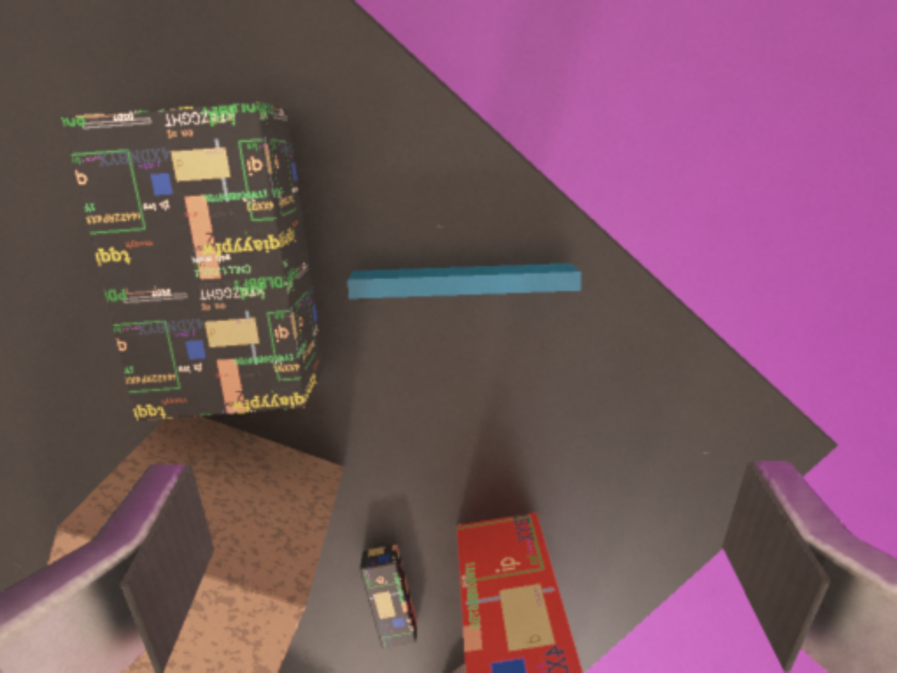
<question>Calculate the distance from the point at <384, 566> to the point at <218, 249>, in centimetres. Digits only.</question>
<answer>20.6</answer>
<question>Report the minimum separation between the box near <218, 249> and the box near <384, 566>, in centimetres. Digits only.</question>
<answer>12.0</answer>
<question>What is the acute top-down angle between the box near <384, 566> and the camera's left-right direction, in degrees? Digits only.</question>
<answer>79</answer>
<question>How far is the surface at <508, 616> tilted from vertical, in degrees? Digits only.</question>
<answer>0</answer>
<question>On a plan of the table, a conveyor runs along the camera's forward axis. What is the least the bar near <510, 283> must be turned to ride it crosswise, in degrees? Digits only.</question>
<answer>2</answer>
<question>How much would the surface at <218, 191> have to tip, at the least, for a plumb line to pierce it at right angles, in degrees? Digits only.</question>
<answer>0</answer>
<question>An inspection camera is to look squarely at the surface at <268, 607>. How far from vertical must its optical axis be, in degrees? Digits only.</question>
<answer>1</answer>
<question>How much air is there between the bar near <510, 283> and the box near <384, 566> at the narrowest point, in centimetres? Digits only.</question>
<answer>16.1</answer>
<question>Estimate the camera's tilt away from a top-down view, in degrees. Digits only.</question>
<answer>17</answer>
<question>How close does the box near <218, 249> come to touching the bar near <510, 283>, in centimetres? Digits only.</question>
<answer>2.2</answer>
